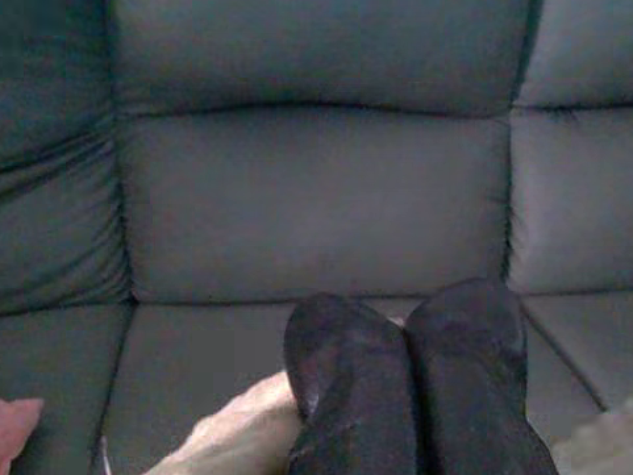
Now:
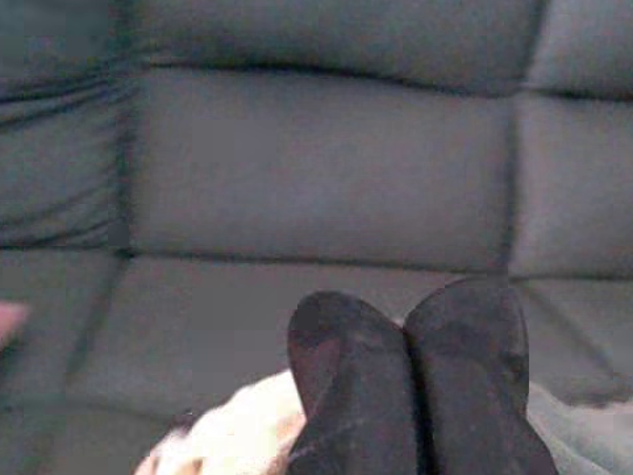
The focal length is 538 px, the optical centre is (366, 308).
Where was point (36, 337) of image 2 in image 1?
[57, 417]
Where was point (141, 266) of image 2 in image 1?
[149, 318]
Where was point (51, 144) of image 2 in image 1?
[52, 207]
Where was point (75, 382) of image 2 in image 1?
[97, 464]
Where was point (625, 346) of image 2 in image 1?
[617, 377]
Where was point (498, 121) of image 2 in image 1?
[493, 140]
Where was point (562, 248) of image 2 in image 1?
[560, 263]
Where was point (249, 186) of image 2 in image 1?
[246, 230]
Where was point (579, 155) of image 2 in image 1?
[577, 169]
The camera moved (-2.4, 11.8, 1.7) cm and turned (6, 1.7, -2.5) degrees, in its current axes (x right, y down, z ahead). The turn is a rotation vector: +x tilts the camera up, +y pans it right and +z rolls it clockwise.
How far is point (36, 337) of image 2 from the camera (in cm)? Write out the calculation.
Same point in image 1: (57, 417)
Lens distortion: small
Without the rotation = (57, 417) rotated by (-6, -1.7, 2.5) degrees = (21, 465)
Parallax in y = 465 − 337 = 128 px
Pixels from centre = 465 − 308 = 157 px
Depth = (focal length × move down − pixels from centre × move ahead) / parallax = (538 × 11.8 − 157 × 1.7) / 128 = (6348.4 − 266.9) / 128 = 6081.5 / 128 = 47.5 cm
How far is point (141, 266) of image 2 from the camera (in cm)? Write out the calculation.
Same point in image 1: (149, 318)
Lens distortion: small
Without the rotation = (149, 318) rotated by (-6, -1.7, 2.5) degrees = (127, 365)
Parallax in y = 365 − 266 = 99 px
Pixels from centre = 365 − 308 = 57 px
Depth = (focal length × move down − pixels from centre × move ahead) / parallax = (538 × 11.8 − 57 × 1.7) / 99 = (6348.4 − 96.9) / 99 = 6251.5 / 99 = 63.1 cm
